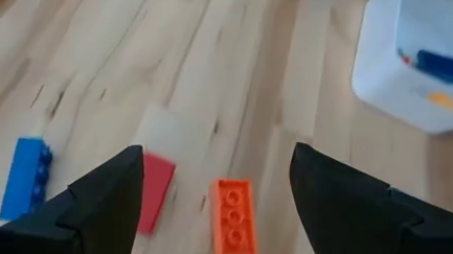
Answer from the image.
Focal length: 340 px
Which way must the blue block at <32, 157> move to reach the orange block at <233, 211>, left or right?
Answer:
right
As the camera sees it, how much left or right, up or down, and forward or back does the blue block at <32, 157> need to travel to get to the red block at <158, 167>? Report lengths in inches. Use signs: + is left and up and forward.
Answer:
[-3.9, -0.5, 0.7]
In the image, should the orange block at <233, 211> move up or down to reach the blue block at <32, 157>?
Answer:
up
